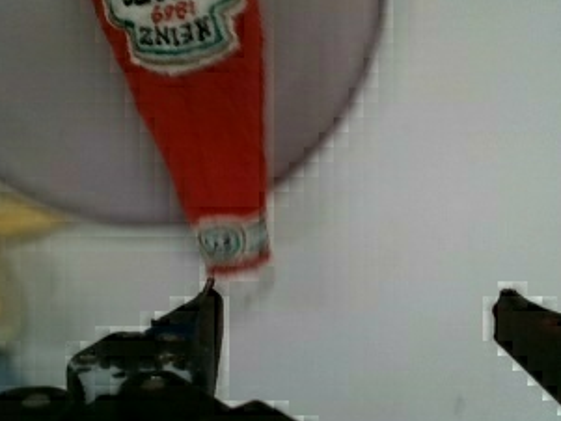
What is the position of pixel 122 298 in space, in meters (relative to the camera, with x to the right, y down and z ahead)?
(-0.076, 0.043, 0.273)

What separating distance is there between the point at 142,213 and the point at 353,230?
0.102m

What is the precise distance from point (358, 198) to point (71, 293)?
0.481 feet

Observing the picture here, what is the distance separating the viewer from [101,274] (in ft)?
0.898

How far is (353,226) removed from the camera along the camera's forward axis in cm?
28.2

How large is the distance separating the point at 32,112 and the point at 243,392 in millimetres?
166

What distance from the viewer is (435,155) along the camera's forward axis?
0.290 meters

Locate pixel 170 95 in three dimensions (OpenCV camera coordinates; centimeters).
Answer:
(-4.8, -5.0, 24.7)

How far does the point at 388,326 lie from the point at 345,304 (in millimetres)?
22

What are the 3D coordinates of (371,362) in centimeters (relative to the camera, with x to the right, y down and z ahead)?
(4.2, 7.0, 27.0)

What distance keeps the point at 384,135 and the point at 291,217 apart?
0.206 feet

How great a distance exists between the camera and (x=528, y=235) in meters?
0.285

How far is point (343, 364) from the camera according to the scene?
0.270 m

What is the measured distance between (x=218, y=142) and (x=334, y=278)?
0.282ft

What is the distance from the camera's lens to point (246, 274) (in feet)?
0.905

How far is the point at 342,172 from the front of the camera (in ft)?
0.941

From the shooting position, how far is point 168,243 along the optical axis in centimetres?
27.8

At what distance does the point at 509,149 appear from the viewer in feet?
0.956
